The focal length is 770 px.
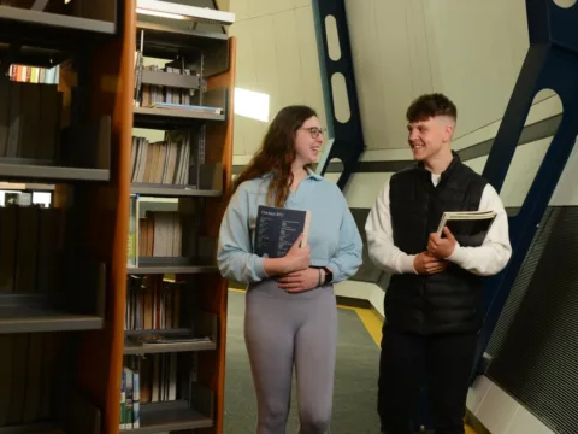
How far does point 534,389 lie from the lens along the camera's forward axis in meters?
3.43

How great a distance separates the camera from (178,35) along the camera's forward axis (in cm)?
348

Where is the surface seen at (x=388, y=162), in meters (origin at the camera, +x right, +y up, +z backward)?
(1.23, 0.68, -9.52)

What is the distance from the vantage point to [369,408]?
4712 millimetres

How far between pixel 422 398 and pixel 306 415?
49.8 inches

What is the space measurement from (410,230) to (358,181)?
22.8 feet

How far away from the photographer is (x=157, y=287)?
3.66m

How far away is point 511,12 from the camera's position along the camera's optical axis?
522cm

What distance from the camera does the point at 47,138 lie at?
106 inches

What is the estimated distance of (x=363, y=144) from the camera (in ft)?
33.0

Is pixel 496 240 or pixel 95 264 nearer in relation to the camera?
pixel 95 264

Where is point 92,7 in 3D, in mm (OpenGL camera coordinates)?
(-639, 679, -2551)

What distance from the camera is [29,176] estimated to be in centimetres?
227

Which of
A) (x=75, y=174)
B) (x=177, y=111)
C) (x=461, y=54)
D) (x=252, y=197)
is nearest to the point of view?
(x=75, y=174)

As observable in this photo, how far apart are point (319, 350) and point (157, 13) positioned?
1525 millimetres

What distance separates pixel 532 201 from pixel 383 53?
5.18 meters

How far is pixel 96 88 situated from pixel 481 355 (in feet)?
8.42

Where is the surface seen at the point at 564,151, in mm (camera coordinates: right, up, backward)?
(1454, 347, -4028)

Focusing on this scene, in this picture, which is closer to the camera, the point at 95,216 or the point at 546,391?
the point at 95,216

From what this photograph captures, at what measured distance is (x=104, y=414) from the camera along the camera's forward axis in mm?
2455

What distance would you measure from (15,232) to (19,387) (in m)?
0.58

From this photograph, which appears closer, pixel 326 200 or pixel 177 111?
pixel 326 200

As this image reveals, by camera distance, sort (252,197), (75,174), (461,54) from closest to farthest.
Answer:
1. (75,174)
2. (252,197)
3. (461,54)
